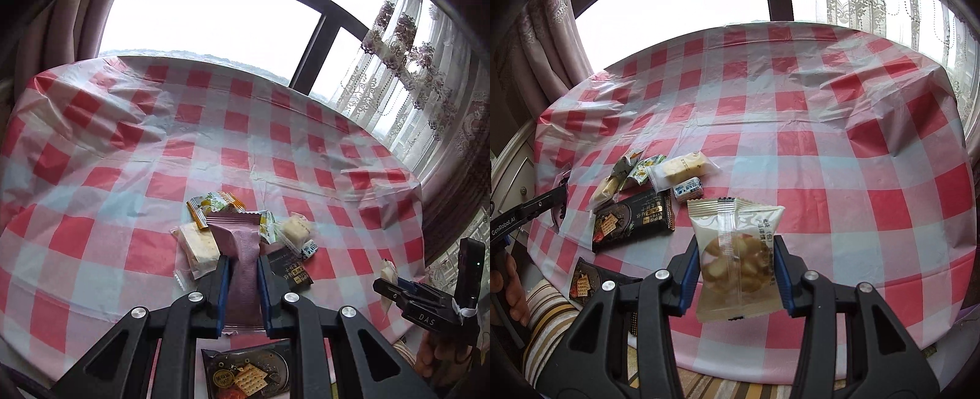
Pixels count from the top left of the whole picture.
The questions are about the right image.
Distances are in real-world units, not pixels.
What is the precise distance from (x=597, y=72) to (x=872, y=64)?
77.0 centimetres

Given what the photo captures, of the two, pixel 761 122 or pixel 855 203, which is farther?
pixel 761 122

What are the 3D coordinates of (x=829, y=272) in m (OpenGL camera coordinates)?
(0.082, -0.073, -0.145)

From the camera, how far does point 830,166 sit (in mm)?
217

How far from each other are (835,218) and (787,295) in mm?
131

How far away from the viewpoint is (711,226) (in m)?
0.108

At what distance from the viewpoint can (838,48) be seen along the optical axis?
284 millimetres

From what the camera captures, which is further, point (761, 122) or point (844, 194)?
point (761, 122)

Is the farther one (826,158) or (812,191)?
(826,158)

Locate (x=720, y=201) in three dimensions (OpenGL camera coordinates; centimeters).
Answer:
(-1.1, -0.6, -11.9)

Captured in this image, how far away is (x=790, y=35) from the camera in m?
0.324

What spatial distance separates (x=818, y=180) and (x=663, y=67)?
0.485 metres

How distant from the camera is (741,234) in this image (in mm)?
104

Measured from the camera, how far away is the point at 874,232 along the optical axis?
0.511 feet

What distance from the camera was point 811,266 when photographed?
0.152 m

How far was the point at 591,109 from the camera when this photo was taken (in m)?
0.358

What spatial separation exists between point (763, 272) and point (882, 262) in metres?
0.133

